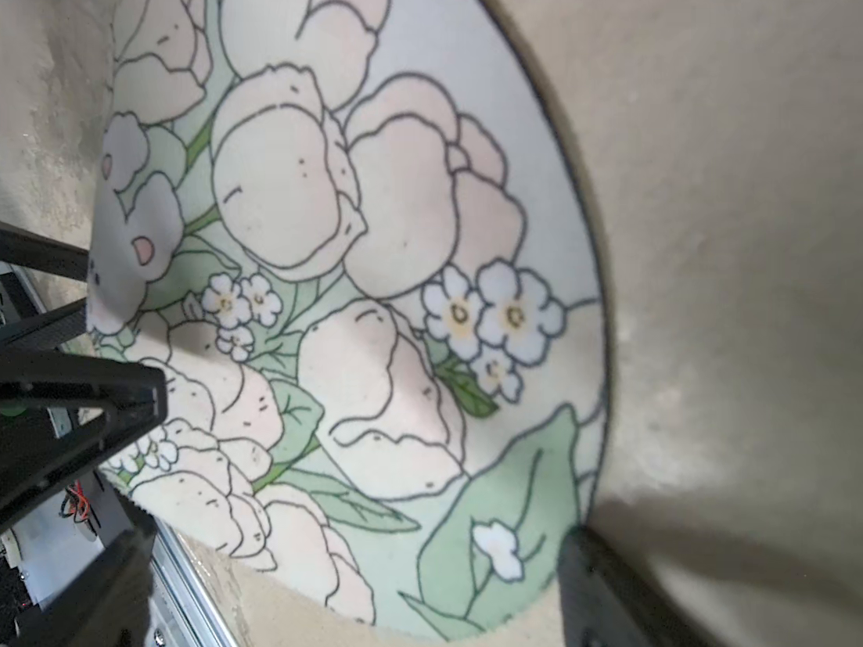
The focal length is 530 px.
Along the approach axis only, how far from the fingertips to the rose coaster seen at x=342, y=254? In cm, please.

Close to 4.5 cm.

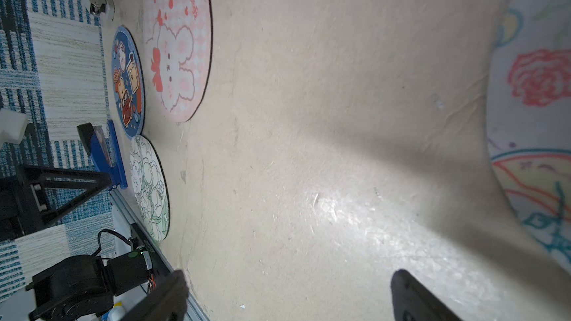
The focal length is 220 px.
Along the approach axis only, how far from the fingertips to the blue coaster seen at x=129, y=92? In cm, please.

Close to 34.1 cm.

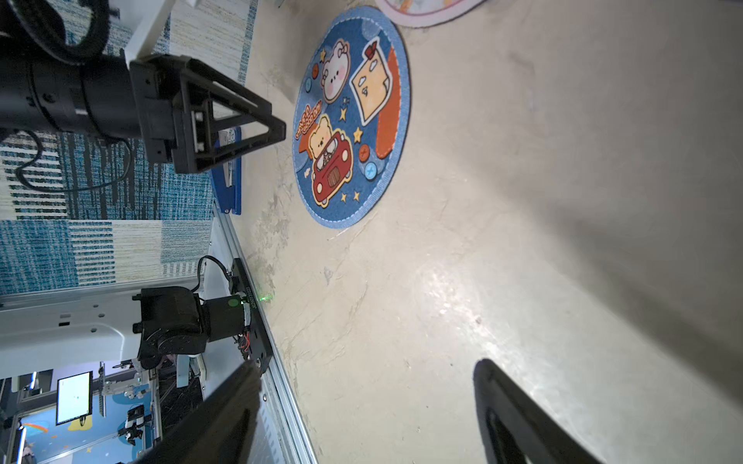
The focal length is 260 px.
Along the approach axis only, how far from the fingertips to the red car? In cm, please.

Close to 20.0 cm.

